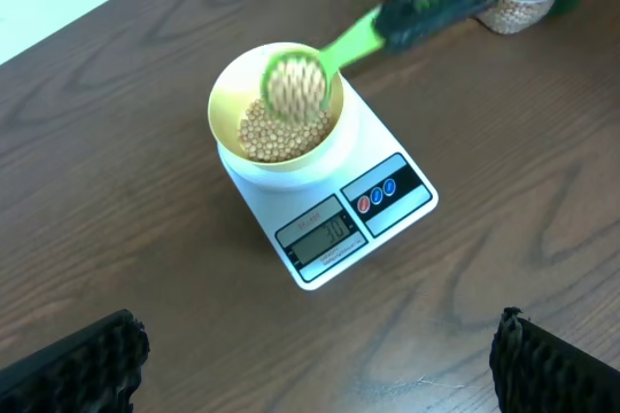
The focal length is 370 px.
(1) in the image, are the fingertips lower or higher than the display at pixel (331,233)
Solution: The fingertips are lower in the image.
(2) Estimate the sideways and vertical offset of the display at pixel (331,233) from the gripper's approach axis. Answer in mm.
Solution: The gripper should go 8 mm to the right and 98 mm down.
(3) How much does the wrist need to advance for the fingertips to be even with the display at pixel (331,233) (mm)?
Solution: Looks like 223 mm.
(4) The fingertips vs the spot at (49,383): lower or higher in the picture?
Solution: In the picture, the fingertips appear higher than the spot at (49,383).
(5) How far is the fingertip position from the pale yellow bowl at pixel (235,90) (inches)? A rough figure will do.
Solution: 12 in in a straight line.
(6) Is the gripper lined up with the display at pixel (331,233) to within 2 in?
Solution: No
